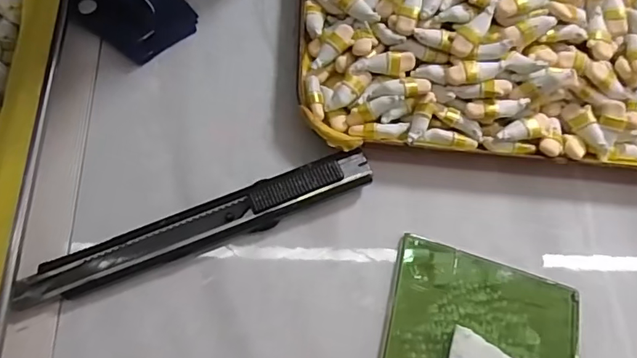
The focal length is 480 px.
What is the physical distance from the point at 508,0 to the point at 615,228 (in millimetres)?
97

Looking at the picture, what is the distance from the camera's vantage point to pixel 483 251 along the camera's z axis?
0.19 m

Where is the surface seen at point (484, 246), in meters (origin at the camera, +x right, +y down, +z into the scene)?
(0.062, 0.025, 0.193)

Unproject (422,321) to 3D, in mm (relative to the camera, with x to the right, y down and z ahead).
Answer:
(36, 49, 178)

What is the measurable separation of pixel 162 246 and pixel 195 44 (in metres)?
0.09

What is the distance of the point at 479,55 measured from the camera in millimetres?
186

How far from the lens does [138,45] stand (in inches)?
7.62

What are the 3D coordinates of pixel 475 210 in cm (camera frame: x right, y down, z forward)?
(6.1, 1.2, 19.7)

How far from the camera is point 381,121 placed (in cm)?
18.8

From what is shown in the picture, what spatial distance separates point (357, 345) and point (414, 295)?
0.03 metres

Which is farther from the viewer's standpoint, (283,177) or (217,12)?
(217,12)

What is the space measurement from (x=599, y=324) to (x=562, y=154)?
6.2 centimetres

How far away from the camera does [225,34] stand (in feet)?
0.67

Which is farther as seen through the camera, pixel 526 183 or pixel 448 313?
pixel 526 183

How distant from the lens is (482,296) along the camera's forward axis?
0.18 meters

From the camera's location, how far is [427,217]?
0.638 ft

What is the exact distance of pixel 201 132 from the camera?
19.0 cm

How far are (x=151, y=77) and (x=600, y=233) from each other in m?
0.19

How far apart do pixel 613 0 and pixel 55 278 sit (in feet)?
0.78

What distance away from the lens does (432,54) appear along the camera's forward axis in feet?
0.63

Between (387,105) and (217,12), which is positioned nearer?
(387,105)
